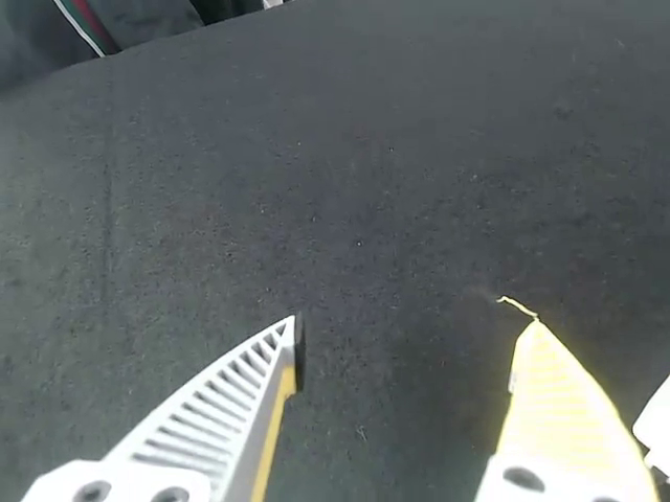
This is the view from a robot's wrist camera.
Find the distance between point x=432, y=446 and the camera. Roughly 0.197 meters
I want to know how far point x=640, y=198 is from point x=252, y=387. Roughly 0.242 meters
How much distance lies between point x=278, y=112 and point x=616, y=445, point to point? Roughly 0.292 meters
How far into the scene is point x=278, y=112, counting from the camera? Roughly 0.333 meters
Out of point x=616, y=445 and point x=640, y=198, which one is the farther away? Point x=640, y=198
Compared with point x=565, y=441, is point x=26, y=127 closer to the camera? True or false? False
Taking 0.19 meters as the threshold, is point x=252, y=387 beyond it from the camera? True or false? False
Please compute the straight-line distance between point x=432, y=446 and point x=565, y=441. Roughly 0.121 meters
